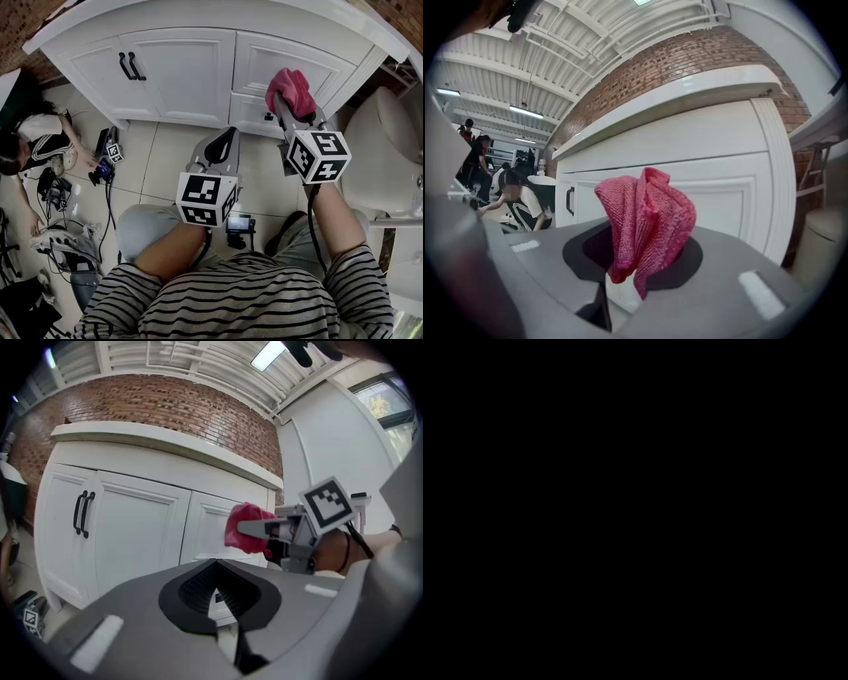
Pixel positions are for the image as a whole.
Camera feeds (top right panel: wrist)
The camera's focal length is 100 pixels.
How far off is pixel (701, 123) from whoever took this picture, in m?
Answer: Approximately 0.146 m
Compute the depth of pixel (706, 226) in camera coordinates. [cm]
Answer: Approximately 12.6 cm
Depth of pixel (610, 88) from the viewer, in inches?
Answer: Approximately 47.2 in
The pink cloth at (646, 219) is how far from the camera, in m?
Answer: Approximately 0.064 m
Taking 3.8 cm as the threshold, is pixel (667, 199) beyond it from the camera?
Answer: Yep
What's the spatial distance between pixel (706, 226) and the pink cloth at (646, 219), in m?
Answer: Approximately 0.135 m
